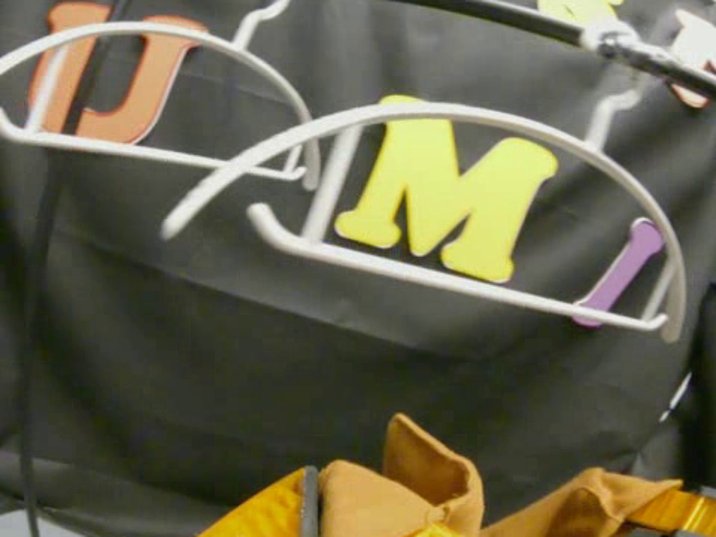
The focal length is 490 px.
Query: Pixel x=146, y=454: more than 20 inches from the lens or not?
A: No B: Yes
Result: B: Yes
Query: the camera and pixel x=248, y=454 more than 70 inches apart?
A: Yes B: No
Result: B: No
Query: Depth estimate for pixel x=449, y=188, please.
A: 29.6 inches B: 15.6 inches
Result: A: 29.6 inches
